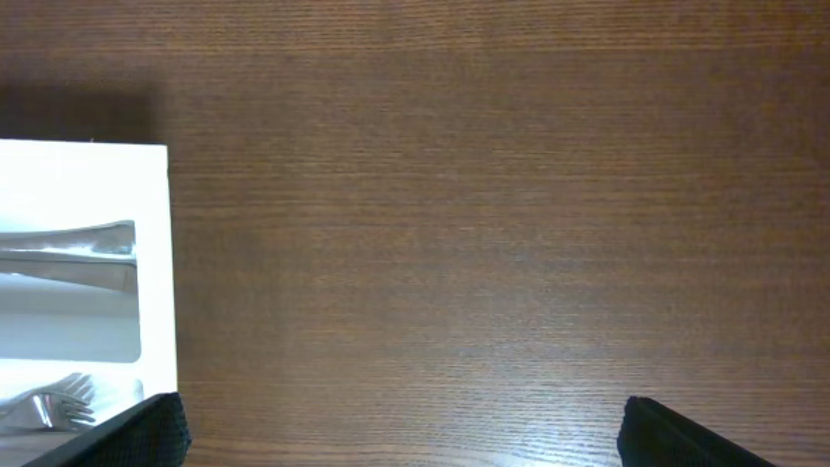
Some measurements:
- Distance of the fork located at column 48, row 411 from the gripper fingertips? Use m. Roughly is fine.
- Around 0.30 m to the fork located at column 48, row 411.
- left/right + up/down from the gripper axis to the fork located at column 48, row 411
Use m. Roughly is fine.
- It's 0.22 m to the left and 0.14 m down.
